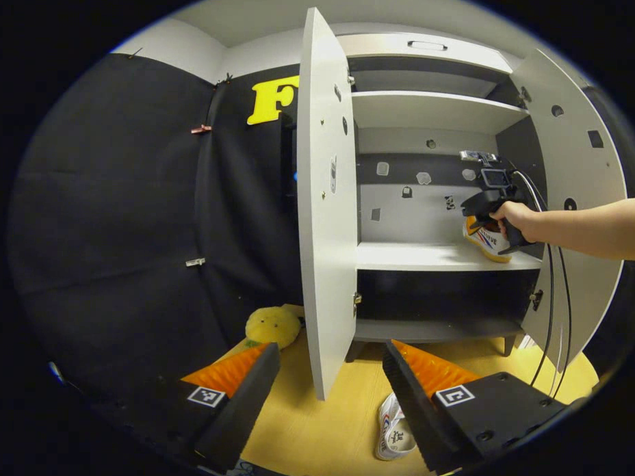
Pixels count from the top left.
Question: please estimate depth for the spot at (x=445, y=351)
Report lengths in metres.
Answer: 0.471 m

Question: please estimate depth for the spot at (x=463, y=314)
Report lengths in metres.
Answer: 0.463 m

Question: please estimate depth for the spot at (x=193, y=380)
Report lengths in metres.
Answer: 0.078 m

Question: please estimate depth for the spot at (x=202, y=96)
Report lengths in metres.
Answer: 0.816 m

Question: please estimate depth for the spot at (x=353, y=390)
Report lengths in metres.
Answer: 0.391 m

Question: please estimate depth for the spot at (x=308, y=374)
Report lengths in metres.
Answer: 0.464 m

